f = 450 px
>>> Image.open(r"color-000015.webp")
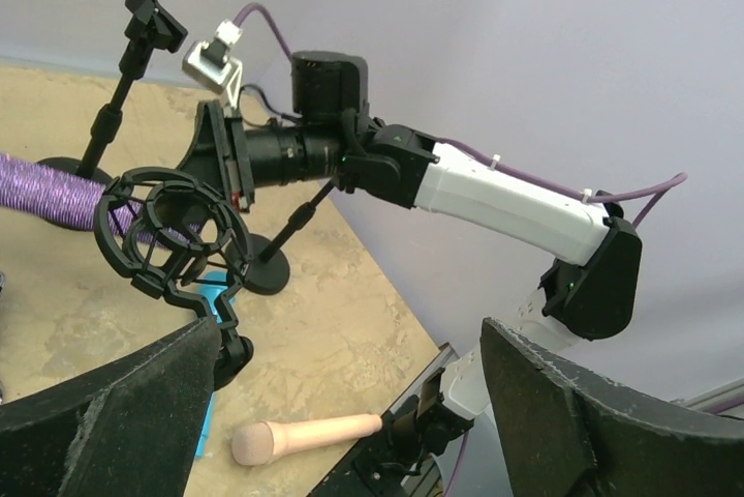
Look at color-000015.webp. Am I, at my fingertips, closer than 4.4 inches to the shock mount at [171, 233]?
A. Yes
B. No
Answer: B.
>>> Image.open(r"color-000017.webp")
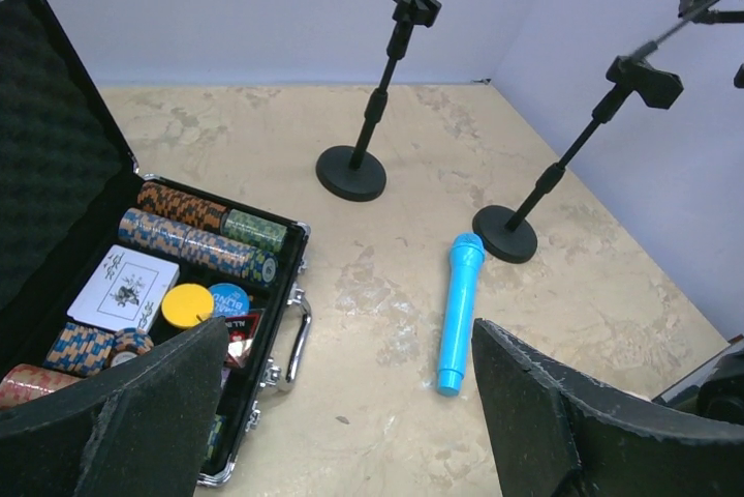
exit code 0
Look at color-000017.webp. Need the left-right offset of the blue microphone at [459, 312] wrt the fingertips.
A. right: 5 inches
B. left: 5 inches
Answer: A.
